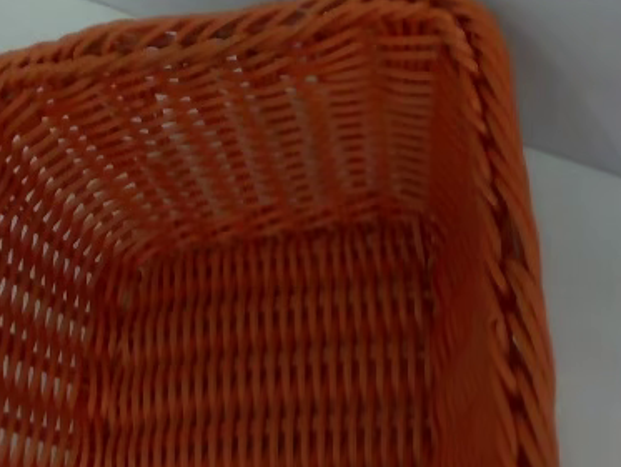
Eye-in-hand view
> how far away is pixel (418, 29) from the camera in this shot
29.3 centimetres
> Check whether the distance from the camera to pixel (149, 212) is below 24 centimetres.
no
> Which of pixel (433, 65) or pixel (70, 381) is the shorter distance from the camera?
pixel (433, 65)
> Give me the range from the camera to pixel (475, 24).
28.3 centimetres
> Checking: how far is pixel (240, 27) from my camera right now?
31.4 centimetres
